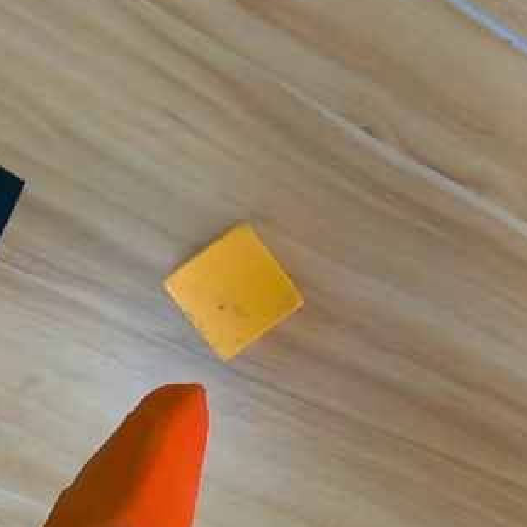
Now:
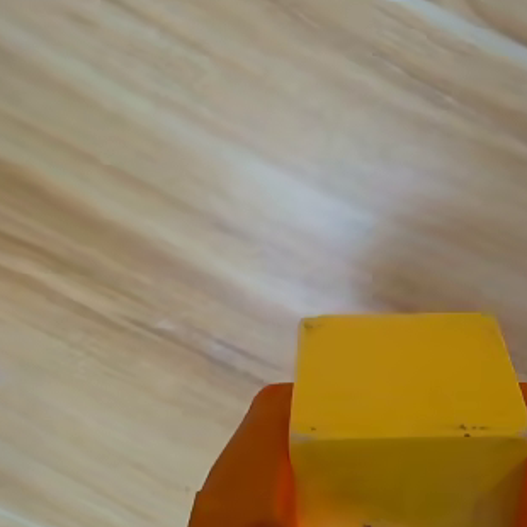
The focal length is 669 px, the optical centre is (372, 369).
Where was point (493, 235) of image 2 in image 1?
[413, 279]
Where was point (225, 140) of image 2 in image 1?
[244, 212]
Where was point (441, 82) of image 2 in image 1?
[384, 186]
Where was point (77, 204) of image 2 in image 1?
[129, 250]
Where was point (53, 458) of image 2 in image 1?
[77, 447]
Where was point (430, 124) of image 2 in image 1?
[377, 211]
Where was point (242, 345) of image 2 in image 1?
[243, 352]
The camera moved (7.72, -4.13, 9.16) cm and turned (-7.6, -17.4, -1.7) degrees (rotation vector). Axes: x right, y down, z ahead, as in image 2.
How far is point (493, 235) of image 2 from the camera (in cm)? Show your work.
In image 1: (413, 279)
Lens distortion: small
Without the rotation = (413, 279) rotated by (7.6, 17.4, 1.7) degrees = (637, 181)
Parallax in x = 637 - 493 = 144 px
Pixels from centre = 637 - 372 = 265 px
Depth = (focal length × move right - pixels from centre × move ahead) / parallax = (669 × 7.72 - 265 × 9.16) / 144 = (5164.68 - 2427.4) / 144 = 2737.28 / 144 = 19.0 cm
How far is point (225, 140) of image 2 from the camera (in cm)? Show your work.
In image 1: (244, 212)
Lens distortion: small
Without the rotation = (244, 212) rotated by (7.6, 17.4, 1.7) degrees = (455, 116)
Parallax in x = 455 - 225 = 230 px
Pixels from centre = 455 - 372 = 83 px
Depth = (focal length × move right - pixels from centre × move ahead) / parallax = (669 × 7.72 - 83 × 9.16) / 230 = (5164.68 - 760.28) / 230 = 4404.4 / 230 = 19.1 cm
